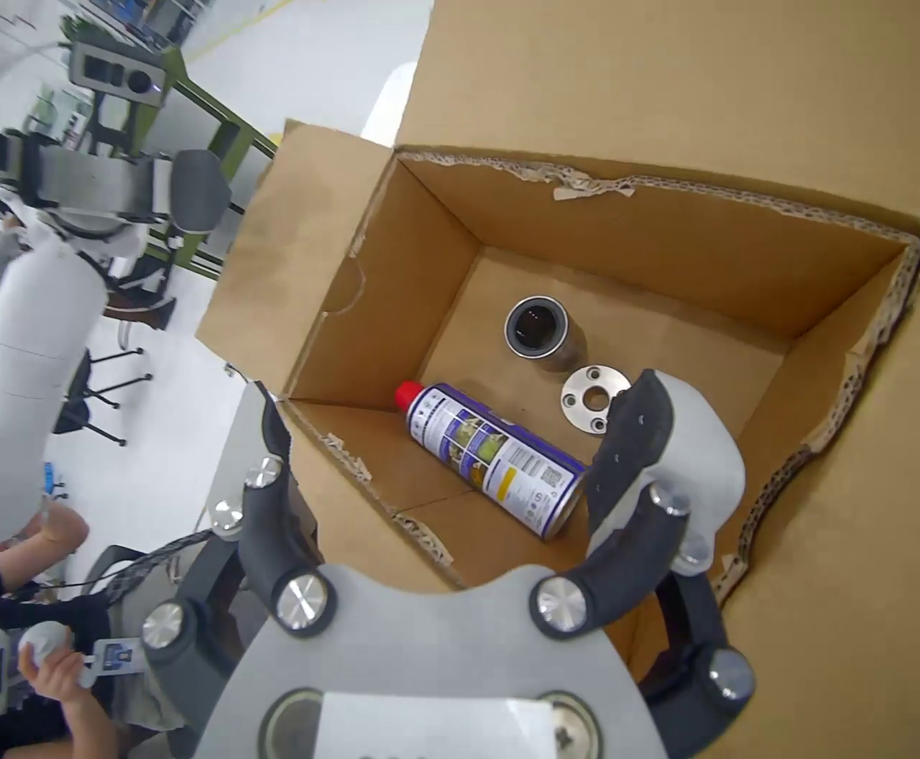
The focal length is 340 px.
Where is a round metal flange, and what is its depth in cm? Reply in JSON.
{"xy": [594, 396], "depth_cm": 28.8}
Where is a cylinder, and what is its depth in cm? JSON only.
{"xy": [537, 336], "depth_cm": 27.3}
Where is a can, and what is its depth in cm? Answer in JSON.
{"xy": [496, 461], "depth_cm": 26.8}
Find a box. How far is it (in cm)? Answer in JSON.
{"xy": [647, 237], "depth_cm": 20.4}
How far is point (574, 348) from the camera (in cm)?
28.0
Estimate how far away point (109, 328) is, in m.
2.77
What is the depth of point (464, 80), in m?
0.22
